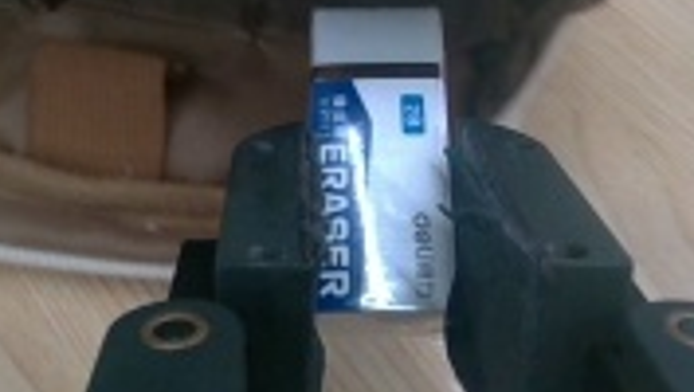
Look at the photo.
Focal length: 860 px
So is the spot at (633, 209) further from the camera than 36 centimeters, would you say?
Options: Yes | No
No
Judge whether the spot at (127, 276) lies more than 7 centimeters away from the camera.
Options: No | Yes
Yes
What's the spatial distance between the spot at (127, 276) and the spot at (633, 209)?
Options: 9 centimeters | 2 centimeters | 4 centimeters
9 centimeters
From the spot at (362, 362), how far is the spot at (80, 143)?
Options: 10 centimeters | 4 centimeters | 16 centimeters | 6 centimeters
6 centimeters
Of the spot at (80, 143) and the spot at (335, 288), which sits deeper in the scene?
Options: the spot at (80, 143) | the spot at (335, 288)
the spot at (80, 143)
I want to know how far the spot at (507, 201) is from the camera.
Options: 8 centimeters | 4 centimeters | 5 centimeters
8 centimeters
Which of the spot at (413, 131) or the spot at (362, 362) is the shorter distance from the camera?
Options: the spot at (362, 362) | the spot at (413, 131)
the spot at (413, 131)
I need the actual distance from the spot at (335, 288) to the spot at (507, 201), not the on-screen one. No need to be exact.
2 centimeters
